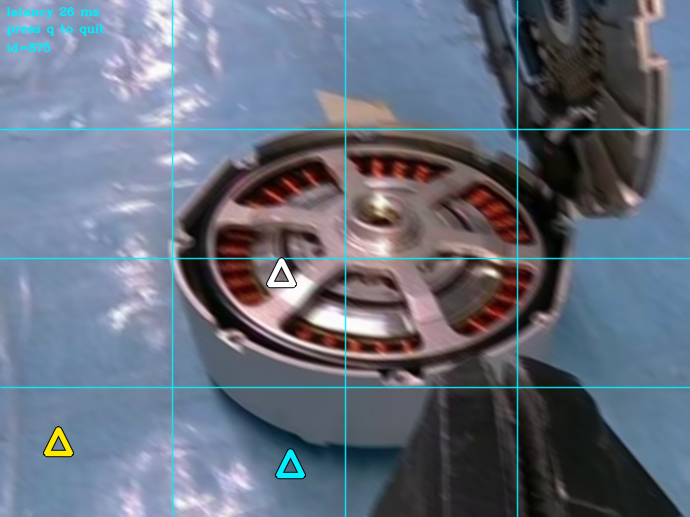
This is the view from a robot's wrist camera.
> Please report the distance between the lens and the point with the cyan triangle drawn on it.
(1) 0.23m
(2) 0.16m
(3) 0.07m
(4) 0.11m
2
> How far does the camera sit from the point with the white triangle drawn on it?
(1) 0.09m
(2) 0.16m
2
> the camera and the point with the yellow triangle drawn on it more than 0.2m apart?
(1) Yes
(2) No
2
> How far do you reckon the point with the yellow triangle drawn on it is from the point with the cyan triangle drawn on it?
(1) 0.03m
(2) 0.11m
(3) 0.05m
3
